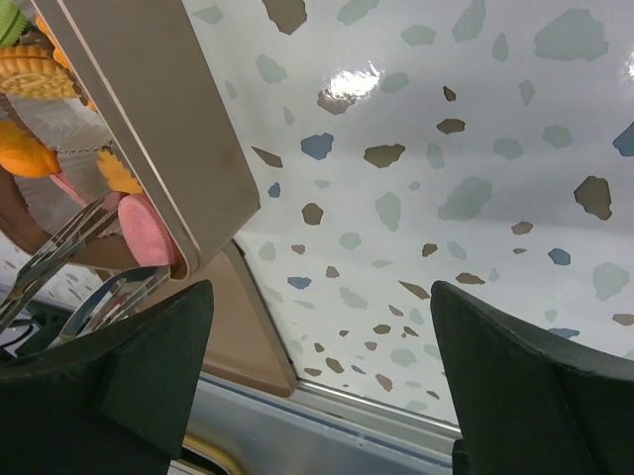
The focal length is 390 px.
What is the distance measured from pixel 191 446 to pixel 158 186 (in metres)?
0.600

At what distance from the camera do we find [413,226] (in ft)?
0.619

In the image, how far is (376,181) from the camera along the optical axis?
0.181m

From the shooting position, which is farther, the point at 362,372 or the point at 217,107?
the point at 362,372

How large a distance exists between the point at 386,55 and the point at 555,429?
0.130 metres

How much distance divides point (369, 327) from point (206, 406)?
354 mm

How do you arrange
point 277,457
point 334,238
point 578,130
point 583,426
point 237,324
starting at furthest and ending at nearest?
point 277,457 > point 237,324 > point 334,238 > point 578,130 > point 583,426

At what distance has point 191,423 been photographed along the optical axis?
0.601 meters

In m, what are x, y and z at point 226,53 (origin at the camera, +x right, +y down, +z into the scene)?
(-0.044, -0.085, 0.173)

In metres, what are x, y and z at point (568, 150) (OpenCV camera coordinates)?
(0.087, -0.033, 0.138)

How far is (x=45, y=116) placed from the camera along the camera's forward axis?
23.3cm

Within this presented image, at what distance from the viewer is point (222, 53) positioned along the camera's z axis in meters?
0.174

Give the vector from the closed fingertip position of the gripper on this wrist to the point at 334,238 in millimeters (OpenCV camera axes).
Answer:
(7, -21, 68)

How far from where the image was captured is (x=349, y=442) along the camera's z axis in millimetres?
376

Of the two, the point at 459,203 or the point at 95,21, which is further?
the point at 459,203

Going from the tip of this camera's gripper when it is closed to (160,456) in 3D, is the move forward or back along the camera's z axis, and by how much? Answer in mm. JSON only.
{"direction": "back", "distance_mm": 49}

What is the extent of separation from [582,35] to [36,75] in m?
0.228

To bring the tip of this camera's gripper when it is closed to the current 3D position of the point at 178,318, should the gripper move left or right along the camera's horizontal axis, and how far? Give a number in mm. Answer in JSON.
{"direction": "left", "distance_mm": 41}

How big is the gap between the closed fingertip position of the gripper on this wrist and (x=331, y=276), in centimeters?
9.0

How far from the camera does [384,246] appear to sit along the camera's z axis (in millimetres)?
205

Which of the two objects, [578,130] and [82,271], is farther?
[82,271]

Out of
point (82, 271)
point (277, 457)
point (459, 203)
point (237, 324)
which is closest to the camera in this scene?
point (459, 203)

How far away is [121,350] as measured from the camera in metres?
0.082

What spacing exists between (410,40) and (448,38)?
0.52 inches

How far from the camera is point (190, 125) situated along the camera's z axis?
0.178 metres

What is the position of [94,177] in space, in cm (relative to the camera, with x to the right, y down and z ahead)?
(-15.1, -4.3, 25.3)

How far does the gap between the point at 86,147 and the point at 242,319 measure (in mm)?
167
